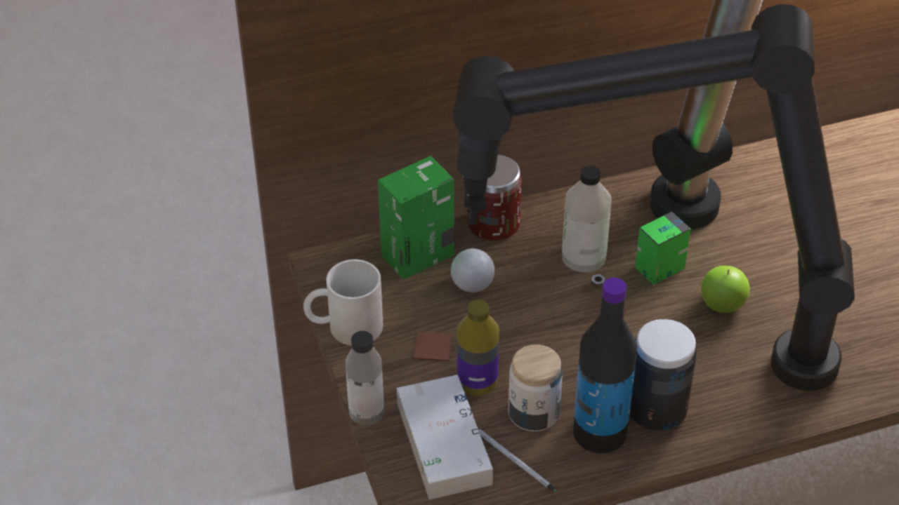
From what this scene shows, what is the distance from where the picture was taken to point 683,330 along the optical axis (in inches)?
87.54

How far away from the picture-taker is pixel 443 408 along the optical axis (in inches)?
89.41

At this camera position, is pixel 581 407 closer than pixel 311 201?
Yes

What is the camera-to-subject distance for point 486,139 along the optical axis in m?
2.071

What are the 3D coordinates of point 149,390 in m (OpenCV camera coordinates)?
(-0.624, 0.287, 3.371)

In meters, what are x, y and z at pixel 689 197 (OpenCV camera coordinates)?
(0.378, -0.087, 2.551)

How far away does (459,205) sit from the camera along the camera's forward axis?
278.4 centimetres

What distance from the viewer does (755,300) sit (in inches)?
97.08

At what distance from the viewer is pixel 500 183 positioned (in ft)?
8.129

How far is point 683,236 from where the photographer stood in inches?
96.58

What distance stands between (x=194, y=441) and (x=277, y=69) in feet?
3.569

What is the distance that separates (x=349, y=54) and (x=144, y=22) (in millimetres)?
1913

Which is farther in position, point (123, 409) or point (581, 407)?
point (123, 409)

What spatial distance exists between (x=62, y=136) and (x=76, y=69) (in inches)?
10.08

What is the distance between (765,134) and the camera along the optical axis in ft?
9.564

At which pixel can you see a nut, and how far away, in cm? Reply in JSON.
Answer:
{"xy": [599, 278], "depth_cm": 249.2}

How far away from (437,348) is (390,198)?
234mm

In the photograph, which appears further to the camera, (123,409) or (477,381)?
(123,409)
